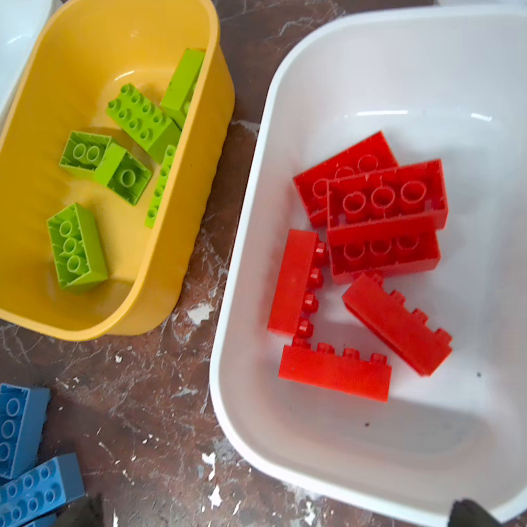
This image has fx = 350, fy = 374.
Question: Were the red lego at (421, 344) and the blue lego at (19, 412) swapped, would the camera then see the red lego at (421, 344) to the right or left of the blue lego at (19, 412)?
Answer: left

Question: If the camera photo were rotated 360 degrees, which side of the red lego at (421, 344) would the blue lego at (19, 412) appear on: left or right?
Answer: left

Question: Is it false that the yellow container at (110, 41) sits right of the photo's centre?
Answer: yes

